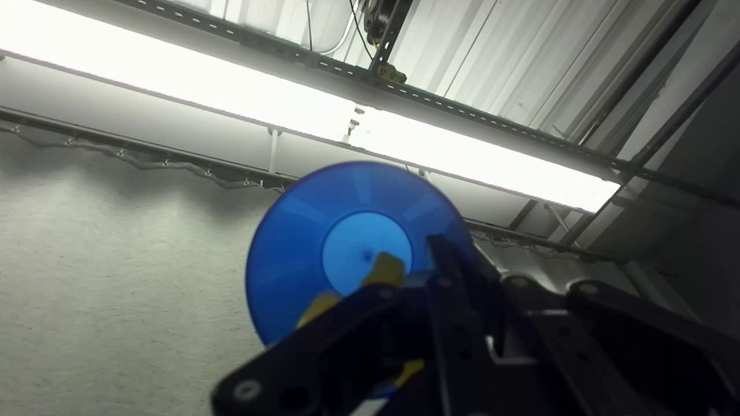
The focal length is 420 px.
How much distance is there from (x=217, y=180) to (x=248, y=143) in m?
0.406

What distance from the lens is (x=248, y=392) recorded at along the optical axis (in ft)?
0.279

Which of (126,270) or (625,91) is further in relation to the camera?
(625,91)

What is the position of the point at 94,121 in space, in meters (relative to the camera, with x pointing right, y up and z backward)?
(-1.215, 0.382, -1.862)

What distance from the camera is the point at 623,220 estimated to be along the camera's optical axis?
2.517 meters

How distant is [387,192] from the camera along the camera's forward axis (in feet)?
0.572

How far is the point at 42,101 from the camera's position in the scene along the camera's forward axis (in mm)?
1765

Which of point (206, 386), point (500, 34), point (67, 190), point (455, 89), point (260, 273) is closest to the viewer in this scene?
point (260, 273)

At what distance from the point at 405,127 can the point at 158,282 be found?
98.8 centimetres

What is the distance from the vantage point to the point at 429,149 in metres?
1.660

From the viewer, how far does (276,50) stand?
146.6 centimetres

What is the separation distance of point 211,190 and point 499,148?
1.140m

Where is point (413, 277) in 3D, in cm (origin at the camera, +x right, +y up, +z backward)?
(1.6, -2.6, -15.9)

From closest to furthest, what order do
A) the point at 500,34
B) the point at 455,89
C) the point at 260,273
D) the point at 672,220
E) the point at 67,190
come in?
the point at 260,273
the point at 67,190
the point at 500,34
the point at 455,89
the point at 672,220

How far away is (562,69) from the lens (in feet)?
7.091

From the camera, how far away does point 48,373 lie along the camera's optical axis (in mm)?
973

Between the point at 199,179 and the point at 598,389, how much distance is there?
1.788 meters

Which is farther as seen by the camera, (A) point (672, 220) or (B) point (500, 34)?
(A) point (672, 220)

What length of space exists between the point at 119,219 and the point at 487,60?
173.1 cm

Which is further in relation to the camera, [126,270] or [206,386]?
[126,270]

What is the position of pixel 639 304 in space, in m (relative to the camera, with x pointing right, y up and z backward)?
(0.071, -0.026, -0.113)

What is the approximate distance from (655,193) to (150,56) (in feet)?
8.463

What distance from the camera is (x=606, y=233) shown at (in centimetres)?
256.5
